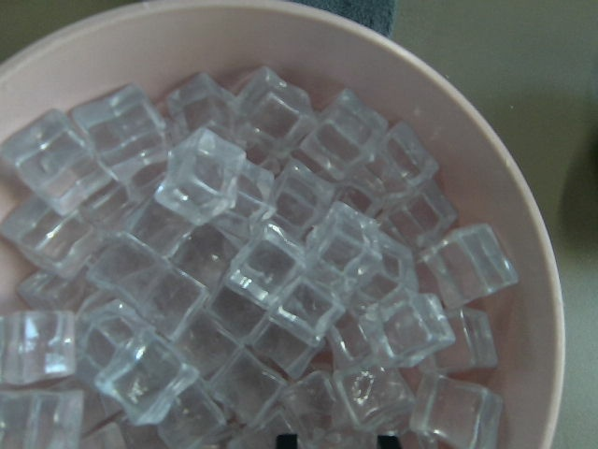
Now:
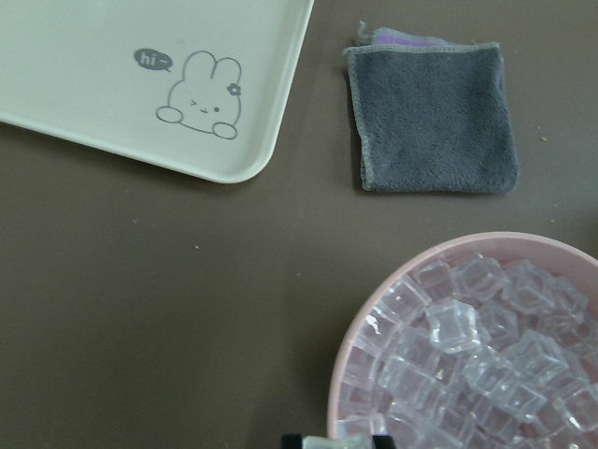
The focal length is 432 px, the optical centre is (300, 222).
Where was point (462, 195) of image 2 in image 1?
hidden
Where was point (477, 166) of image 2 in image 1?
out of view
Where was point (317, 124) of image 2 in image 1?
out of view
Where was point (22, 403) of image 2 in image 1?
out of view
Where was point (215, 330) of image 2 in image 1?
out of view
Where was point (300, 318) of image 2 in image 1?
hidden
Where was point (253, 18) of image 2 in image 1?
out of view
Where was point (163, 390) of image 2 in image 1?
out of view
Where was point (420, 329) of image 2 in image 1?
[150, 191]
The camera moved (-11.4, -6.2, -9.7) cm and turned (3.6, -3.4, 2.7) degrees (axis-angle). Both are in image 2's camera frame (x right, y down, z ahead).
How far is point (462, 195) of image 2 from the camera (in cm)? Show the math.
In image 1: hidden, so can't triangulate
Depth ≈ 33.9 cm
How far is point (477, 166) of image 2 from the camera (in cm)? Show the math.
In image 1: out of view, so can't triangulate
Depth ≈ 33.2 cm
